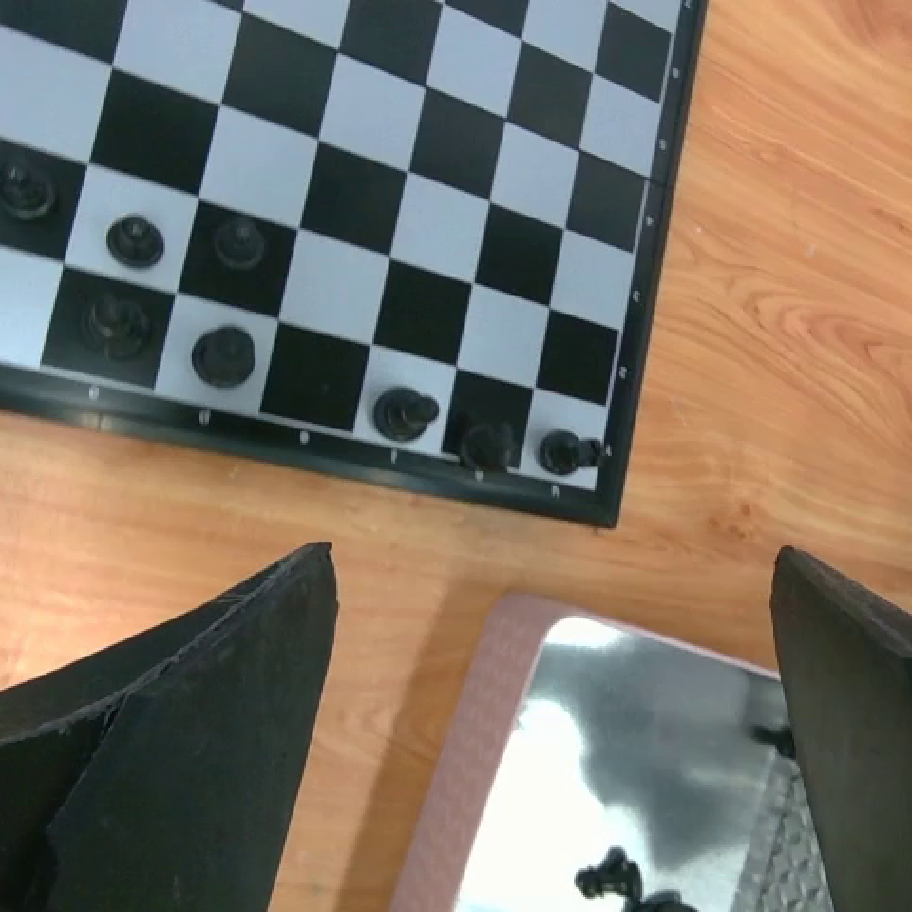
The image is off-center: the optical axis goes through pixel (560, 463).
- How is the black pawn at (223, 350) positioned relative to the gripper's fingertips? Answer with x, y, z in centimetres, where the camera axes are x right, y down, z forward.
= (-10.3, -5.3, 10.5)
